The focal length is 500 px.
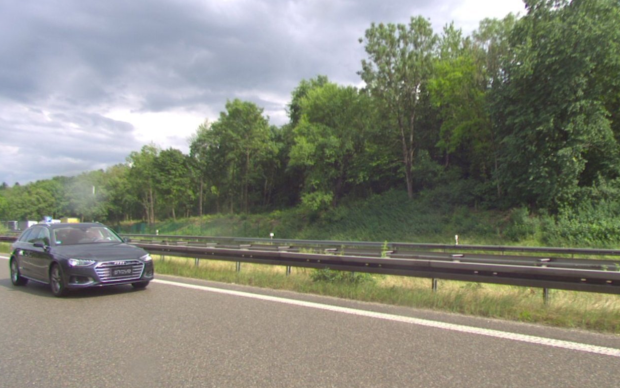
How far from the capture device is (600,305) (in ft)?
22.5

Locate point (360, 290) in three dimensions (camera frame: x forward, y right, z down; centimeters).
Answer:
(917, 94, 173)

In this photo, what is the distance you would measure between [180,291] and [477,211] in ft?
101

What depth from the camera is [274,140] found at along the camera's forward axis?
257ft

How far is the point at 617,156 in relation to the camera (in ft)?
107

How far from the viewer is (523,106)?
32.5 m

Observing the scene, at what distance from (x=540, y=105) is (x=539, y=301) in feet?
91.9

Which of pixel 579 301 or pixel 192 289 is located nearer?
pixel 579 301

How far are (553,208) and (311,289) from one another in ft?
94.0

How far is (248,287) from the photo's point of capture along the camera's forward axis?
11.1m

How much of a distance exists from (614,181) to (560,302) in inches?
1208

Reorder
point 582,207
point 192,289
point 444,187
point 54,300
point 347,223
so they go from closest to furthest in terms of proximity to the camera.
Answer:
point 54,300 < point 192,289 < point 582,207 < point 444,187 < point 347,223

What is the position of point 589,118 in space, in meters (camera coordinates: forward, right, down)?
(31.54, 18.30, -4.85)

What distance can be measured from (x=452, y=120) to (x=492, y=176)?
7027 millimetres

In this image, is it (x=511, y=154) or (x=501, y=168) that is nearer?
(x=501, y=168)

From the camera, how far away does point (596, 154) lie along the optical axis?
115ft

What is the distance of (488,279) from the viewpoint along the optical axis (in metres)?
7.56

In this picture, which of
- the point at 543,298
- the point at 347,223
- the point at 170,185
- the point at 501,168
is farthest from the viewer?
the point at 170,185

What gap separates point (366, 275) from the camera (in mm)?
9840

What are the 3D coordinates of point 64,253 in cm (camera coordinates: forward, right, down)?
(1117, -518, 124)

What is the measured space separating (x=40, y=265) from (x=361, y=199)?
124 ft

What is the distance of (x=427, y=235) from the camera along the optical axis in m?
37.3

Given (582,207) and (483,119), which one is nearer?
(582,207)
